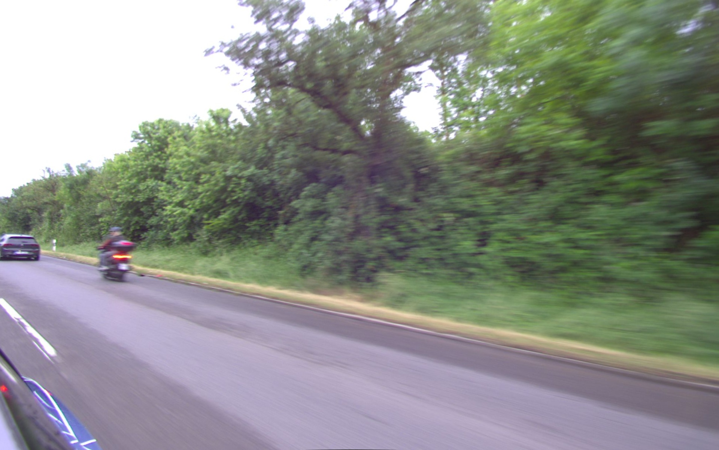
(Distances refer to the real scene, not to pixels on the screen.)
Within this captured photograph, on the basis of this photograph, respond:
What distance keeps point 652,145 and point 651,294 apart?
3833 millimetres

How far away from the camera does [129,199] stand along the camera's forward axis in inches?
943

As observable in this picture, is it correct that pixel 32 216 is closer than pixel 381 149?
No

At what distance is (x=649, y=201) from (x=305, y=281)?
29.4ft

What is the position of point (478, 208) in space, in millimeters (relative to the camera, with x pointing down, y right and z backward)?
(-401, 3367, -10083)

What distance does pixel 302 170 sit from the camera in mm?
15942

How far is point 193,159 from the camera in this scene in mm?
19572

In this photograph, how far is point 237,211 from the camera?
702 inches

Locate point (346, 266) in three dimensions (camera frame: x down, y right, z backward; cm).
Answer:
(120, -22, -1077)

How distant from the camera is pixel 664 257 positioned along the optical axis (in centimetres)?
719

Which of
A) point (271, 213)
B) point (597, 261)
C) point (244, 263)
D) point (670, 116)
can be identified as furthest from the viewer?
point (271, 213)

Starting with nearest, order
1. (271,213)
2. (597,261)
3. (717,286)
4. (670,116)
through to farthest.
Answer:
(717,286) < (597,261) < (670,116) < (271,213)

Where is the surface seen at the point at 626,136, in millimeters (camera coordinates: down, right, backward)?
(-2008, 6447, -8828)

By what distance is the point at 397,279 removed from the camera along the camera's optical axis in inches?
385

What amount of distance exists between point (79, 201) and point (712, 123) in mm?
43945

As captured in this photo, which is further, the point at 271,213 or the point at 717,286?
the point at 271,213

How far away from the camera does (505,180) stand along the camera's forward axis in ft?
35.0

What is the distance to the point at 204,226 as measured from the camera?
20.4m

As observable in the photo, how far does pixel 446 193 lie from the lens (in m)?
11.1

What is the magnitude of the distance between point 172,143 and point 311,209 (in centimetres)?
1479

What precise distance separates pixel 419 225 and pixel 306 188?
5982 millimetres

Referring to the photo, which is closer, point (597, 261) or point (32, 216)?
point (597, 261)

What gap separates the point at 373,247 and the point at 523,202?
4.10 meters
